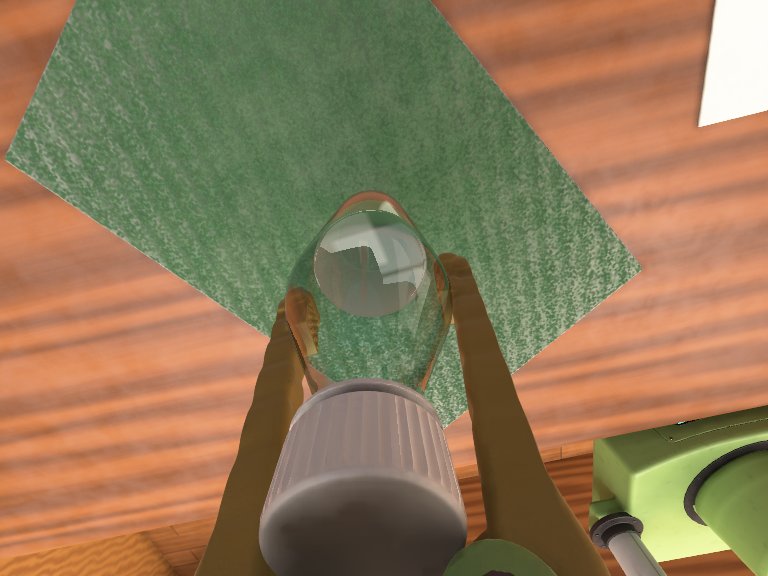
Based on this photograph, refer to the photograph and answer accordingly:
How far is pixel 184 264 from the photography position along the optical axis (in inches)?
13.84

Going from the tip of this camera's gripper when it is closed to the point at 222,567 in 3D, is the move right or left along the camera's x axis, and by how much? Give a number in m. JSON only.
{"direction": "left", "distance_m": 0.023}

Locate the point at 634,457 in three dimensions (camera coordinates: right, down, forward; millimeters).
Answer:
(413, 280, 509)

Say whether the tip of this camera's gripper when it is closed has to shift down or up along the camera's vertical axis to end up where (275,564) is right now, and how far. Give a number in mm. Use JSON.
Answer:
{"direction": "down", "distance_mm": 40}

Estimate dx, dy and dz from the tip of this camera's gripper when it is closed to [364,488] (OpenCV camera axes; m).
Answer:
(0.002, 0.025, -0.132)

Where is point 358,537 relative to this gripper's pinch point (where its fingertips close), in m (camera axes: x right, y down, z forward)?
(0.001, 0.035, -0.128)

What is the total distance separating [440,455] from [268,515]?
27 mm

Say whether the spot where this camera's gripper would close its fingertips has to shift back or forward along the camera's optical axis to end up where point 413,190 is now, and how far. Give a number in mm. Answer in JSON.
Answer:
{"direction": "forward", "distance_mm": 158}

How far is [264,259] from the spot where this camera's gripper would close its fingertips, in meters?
0.226

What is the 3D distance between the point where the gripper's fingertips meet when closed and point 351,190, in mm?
191

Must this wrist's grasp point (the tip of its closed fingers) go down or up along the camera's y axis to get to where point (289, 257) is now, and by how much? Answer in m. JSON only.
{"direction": "up", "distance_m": 0.037}

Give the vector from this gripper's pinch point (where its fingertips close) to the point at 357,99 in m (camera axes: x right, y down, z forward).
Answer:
(-0.021, -0.184, 0.124)

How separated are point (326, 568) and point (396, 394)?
28 millimetres

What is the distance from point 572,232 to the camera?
35.6 cm

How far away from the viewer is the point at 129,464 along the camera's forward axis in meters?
0.474

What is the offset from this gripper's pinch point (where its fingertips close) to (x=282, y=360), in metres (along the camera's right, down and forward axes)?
(-0.033, 0.025, -0.059)

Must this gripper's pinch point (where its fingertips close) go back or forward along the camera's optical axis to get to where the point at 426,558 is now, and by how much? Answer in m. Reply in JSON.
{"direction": "back", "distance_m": 0.126}

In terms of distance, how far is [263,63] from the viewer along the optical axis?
0.284 metres

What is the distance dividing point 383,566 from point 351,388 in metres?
0.027

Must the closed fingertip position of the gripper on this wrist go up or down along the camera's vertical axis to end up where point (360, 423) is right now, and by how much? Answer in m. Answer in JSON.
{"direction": "down", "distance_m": 0.019}
